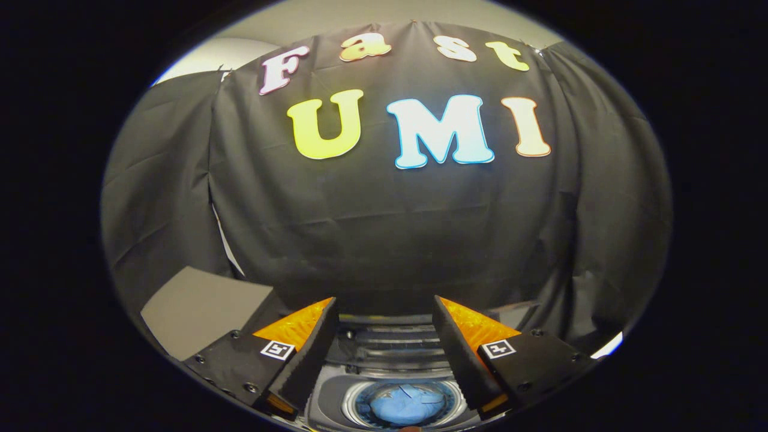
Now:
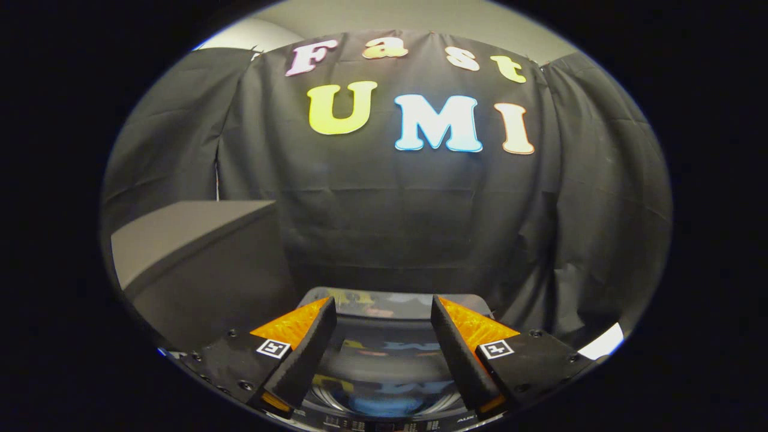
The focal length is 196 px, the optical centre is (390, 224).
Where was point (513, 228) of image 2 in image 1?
[531, 238]
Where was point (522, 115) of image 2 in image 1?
[533, 110]
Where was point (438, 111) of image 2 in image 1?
[439, 117]
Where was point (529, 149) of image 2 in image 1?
[545, 149]
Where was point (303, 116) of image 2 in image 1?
[288, 140]
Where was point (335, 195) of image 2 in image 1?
[340, 224]
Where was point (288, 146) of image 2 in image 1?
[280, 176]
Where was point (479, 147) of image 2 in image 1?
[490, 157]
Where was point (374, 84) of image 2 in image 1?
[360, 92]
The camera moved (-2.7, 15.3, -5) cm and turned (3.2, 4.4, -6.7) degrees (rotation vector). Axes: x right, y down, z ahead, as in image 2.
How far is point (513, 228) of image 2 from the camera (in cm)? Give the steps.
Same point in image 1: (531, 238)
Lens distortion: too large to triangulate
Depth ≈ 75.6 cm
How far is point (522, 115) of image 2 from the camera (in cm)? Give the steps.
Same point in image 1: (533, 110)
Lens distortion: too large to triangulate
Depth ≈ 59.7 cm
